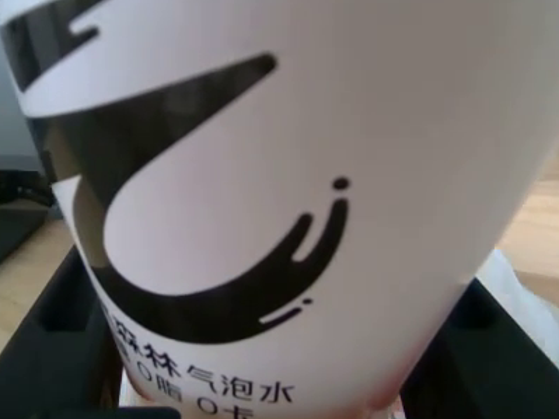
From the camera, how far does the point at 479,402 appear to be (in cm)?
7.1

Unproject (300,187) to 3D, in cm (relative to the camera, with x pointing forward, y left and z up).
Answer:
(5.1, -0.2, 0.2)

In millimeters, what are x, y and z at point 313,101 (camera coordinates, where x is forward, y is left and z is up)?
(46, -3, 11)

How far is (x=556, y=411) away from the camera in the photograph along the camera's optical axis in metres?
0.070

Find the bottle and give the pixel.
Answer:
(304, 198)

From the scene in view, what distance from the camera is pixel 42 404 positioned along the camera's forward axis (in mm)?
62

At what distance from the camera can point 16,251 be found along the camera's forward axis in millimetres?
523

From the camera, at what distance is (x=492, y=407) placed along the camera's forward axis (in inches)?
2.75

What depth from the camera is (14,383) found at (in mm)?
65

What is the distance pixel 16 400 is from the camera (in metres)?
0.062

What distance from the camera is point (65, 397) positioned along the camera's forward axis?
6.4 centimetres
